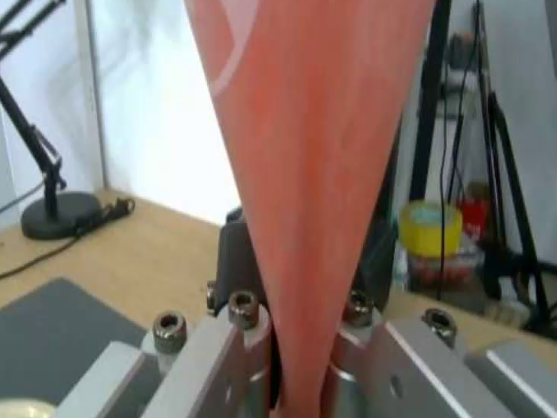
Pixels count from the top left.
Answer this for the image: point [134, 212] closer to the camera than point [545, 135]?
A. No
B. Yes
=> B
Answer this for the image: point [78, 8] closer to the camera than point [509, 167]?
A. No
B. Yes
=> B
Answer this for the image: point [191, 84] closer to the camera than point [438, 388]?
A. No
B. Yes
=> A
